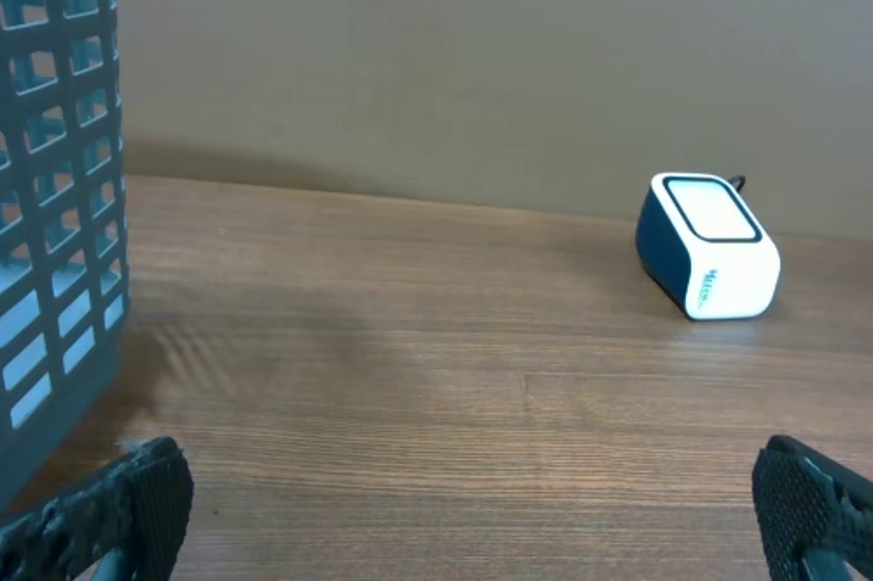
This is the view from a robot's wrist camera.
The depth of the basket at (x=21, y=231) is 21.8 centimetres.
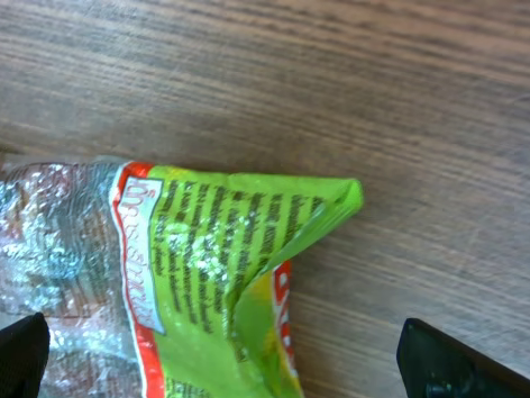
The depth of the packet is 10.7 centimetres.
